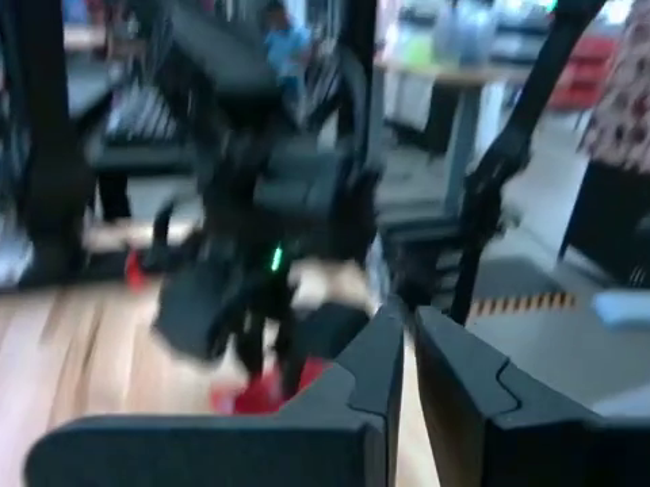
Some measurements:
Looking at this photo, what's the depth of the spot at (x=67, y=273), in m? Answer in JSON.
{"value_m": 0.546}
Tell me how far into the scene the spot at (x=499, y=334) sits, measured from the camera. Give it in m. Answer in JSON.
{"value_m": 1.710}
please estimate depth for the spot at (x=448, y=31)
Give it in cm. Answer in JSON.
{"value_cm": 200.7}
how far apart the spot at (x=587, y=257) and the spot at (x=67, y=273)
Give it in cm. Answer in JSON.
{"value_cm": 243.4}
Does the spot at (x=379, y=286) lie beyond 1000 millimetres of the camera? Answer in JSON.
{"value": false}
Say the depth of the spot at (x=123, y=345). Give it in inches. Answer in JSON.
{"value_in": 18.0}
